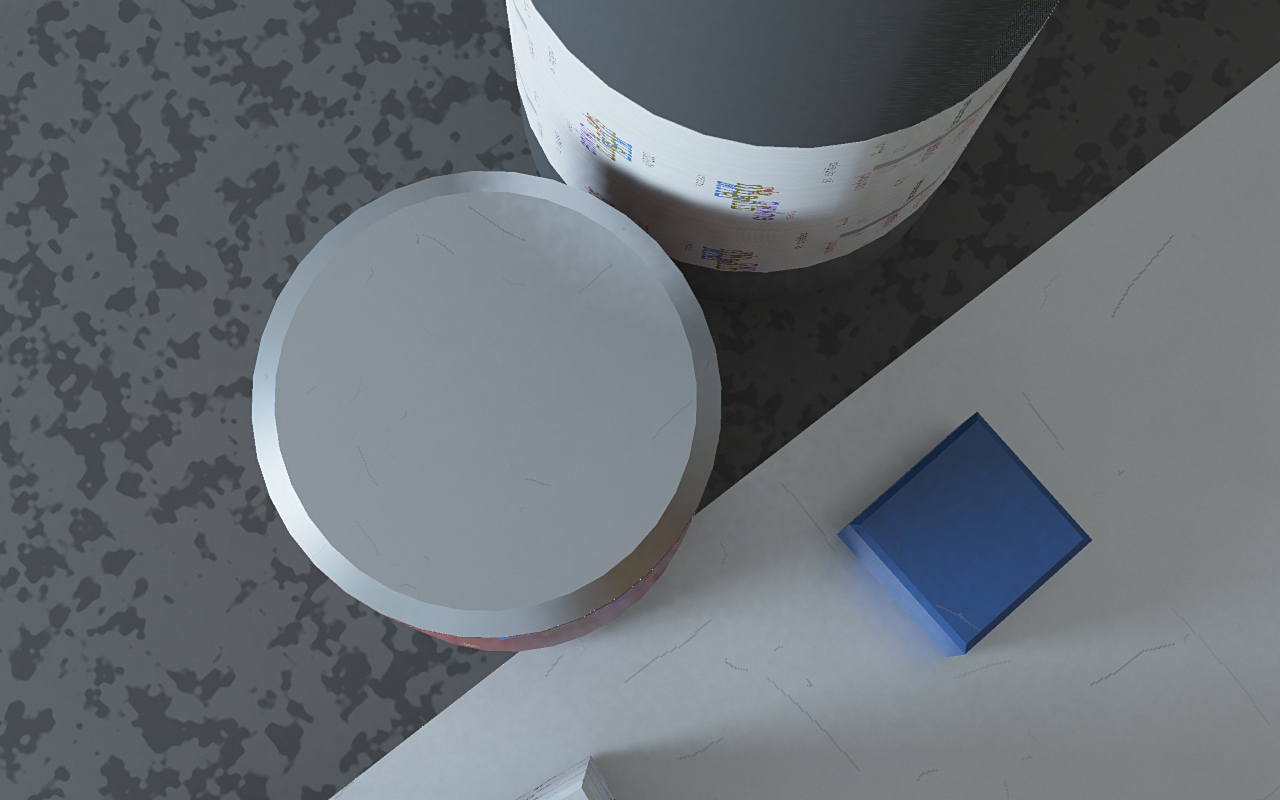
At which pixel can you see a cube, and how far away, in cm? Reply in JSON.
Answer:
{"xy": [964, 537], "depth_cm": 52.2}

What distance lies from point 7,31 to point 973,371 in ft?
0.66

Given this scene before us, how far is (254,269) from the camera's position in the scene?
55.8 cm

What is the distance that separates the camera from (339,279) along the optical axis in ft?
1.47

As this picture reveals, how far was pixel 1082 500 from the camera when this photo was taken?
55.5 cm

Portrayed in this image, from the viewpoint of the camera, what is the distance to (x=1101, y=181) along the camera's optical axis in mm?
562

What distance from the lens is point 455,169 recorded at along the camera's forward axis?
561mm

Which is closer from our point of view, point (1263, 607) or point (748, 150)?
point (748, 150)

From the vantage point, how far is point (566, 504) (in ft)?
1.46

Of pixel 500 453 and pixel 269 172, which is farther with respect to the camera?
pixel 269 172

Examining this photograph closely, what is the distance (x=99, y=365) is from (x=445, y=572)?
140 mm

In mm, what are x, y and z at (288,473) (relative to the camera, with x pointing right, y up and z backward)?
(-55, -11, -444)

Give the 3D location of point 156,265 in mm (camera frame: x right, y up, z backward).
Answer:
(-95, 26, -558)

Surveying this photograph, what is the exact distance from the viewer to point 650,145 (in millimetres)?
427

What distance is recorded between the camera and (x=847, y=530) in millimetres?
533

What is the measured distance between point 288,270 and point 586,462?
134 mm

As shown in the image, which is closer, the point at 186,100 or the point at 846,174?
the point at 846,174

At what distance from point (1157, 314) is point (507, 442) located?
0.17 m
